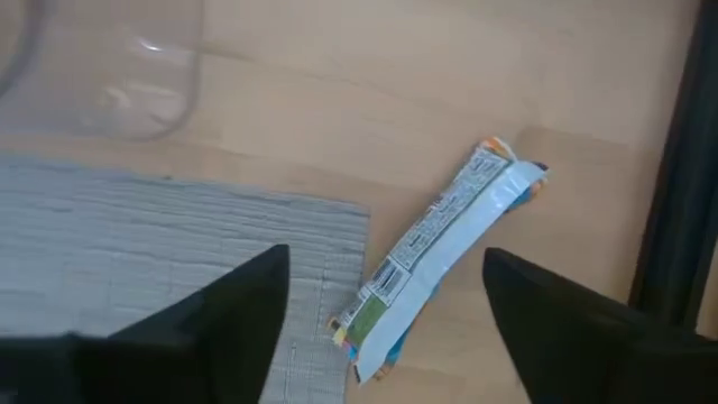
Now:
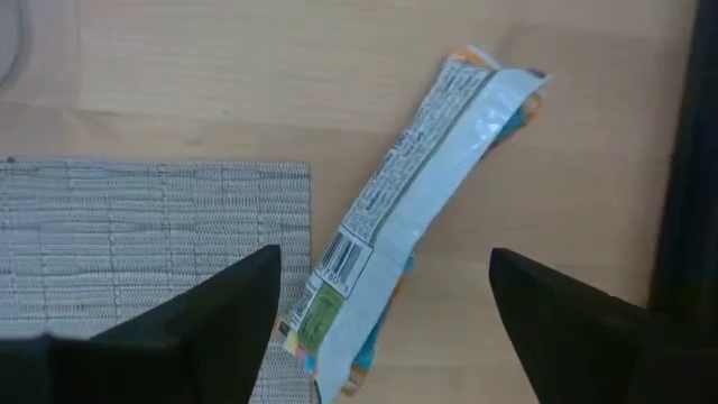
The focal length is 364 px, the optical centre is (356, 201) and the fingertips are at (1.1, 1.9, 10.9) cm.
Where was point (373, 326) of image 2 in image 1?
[403, 331]
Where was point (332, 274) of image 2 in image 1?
[379, 289]
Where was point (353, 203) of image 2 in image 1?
[400, 240]
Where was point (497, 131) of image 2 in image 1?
[509, 203]
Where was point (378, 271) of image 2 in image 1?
[413, 291]
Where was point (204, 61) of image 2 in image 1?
[306, 127]
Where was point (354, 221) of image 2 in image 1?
[399, 253]
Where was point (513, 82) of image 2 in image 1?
[523, 171]
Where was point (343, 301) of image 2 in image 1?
[386, 309]
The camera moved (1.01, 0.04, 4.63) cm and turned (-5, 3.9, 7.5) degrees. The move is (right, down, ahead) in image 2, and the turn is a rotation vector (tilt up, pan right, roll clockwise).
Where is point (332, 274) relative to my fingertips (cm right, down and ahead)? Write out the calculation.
Match in image 1: (379, 289)
Lens distortion: small
Corrected for the turn = (379, 289) rotated by (5, -3.9, -7.5) degrees = (363, 254)
Shift in x = 363 - 332 = 31 px
Pixels from centre = 363 - 356 = 7 px
Depth = (focal length * move right - pixels from centre * move ahead) / shift = (364 * 1.01 - 7 * 4.63) / 31 = (367.64 - 32.41) / 31 = 335.23 / 31 = 10.8 cm
Right of the camera = (x - centre x) * depth / focal length = (332 - 356) * 10.8 / 364 = -0.7 cm
Down from the camera = (y - centre y) * depth / focal length = (274 - 201) * 10.8 / 364 = 2.2 cm
From the fingertips = (right, down, depth) - fingertips = (-0.7, 2.2, 10.8) - (1.1, 1.9, 10.9) = (-1.8, 0.3, -0.1) cm
Between the fingers? yes
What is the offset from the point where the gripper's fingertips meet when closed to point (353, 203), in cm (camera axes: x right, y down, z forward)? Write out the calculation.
Match in image 1: (400, 240)
Lens distortion: small
Corrected for the turn = (400, 240) rotated by (5, -3.9, -7.5) degrees = (378, 204)
Shift in x = 378 - 353 = 25 px
Pixels from centre = 378 - 356 = 22 px
Depth = (focal length * move right - pixels from centre * move ahead) / shift = (364 * 1.01 - 22 * 4.63) / 25 = (367.64 - 101.86) / 25 = 265.78 / 25 = 10.6 cm
Right of the camera = (x - centre x) * depth / focal length = (353 - 356) * 10.6 / 364 = -0.1 cm
Down from the camera = (y - centre y) * depth / focal length = (203 - 201) * 10.6 / 364 = 0.1 cm
From the fingertips = (right, down, depth) - fingertips = (-0.1, 0.1, 10.6) - (1.1, 1.9, 10.9) = (-1.2, -1.8, -0.3) cm
Between the fingers? maybe
